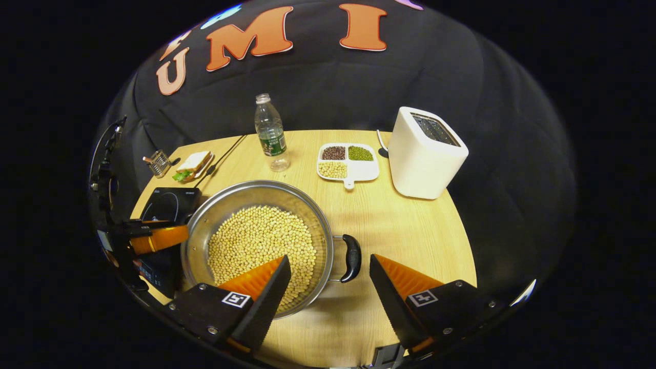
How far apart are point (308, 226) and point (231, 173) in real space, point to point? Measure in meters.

0.294

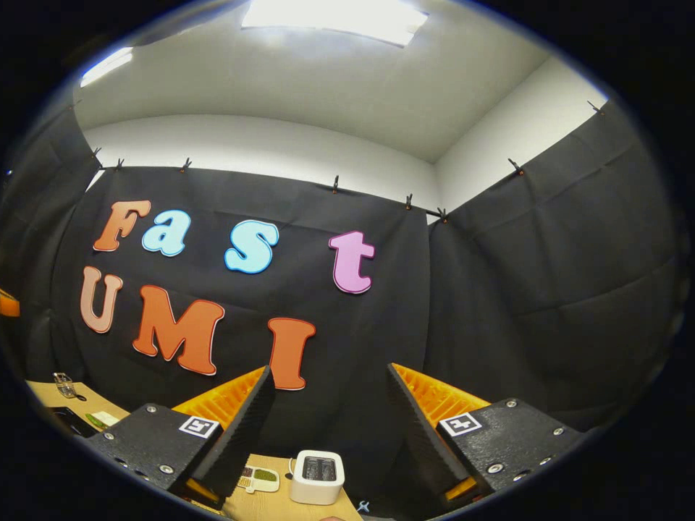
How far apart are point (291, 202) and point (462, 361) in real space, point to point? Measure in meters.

0.925

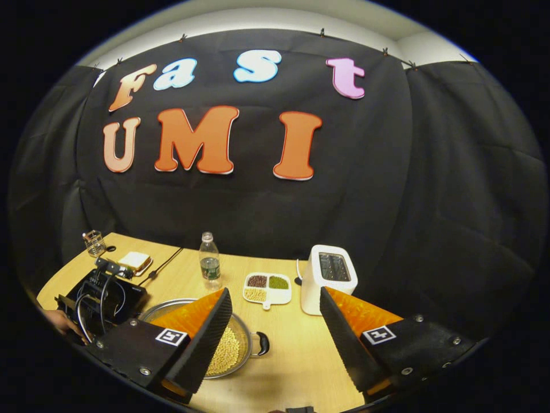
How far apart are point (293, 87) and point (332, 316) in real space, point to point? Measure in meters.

0.774

